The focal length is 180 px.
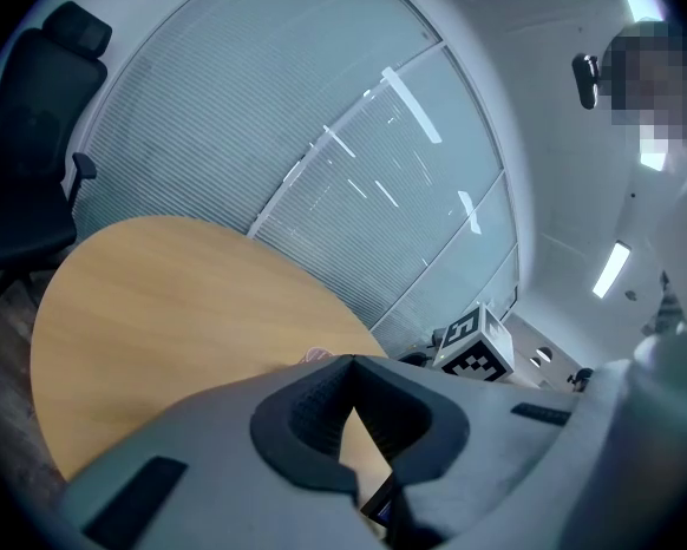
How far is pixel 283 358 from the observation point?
0.367 m

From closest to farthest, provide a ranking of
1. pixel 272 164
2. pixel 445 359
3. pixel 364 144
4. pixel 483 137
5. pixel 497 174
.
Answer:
pixel 445 359
pixel 272 164
pixel 364 144
pixel 483 137
pixel 497 174

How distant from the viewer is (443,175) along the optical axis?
94.8cm

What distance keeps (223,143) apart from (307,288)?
735mm

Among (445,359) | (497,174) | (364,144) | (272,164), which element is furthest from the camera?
(497,174)

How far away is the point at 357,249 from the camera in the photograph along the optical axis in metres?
1.029

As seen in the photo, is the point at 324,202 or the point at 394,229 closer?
the point at 324,202

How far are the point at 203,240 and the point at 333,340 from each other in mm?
530

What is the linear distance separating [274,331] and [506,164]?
1957 millimetres

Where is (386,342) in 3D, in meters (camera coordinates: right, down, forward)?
(0.397, 0.637, 1.581)

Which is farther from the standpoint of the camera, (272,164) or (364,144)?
(364,144)

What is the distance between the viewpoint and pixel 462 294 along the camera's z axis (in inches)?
64.67

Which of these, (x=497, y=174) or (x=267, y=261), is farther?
(x=497, y=174)

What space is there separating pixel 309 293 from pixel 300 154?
0.626 meters

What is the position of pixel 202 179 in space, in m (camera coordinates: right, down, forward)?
(-0.623, -0.410, 0.614)

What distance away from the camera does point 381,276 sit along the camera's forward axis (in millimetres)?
1184

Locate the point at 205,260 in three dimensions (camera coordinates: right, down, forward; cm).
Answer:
(-38.0, -3.9, 42.8)

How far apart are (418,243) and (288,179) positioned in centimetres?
89.2

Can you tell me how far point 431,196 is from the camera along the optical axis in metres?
0.999

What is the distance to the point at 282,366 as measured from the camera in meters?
0.343

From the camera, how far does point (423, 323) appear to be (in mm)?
1638

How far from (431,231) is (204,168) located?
133.6cm

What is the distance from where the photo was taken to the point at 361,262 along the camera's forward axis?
42.55 inches
